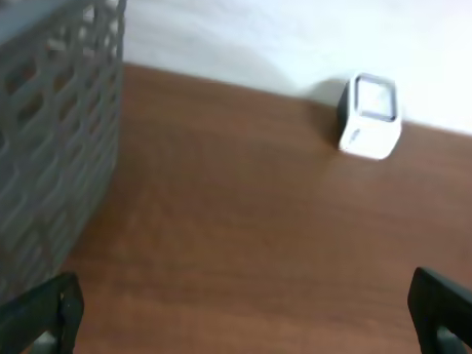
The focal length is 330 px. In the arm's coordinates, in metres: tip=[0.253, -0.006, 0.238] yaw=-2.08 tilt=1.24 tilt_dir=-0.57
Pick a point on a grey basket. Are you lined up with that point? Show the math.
Grey basket: at (13, 178)
Going straight down, the gripper lands: below the picture
Offset right in the picture: about -0.121 m
Offset up in the picture: about 0.084 m
Picture right, in the arm's axes = (cos(yaw), sin(yaw)) = (cos(-2.08), sin(-2.08)) = (-0.487, -0.873)
Picture up, in the arm's axes = (-sin(yaw), cos(yaw)) = (0.873, -0.487)
Move = offset right * picture right + offset up * picture up = -0.121 * (-0.487, -0.873) + 0.084 * (0.873, -0.487) = (0.132, 0.065) m
Target = tip + move = (0.253, -0.006) + (0.132, 0.065) = (0.385, 0.059) m
Length of the move = sqrt(0.132^2 + 0.065^2) = 0.147 m
Lined up (within 0.02 m)? 0.147 >= 0.02, so no
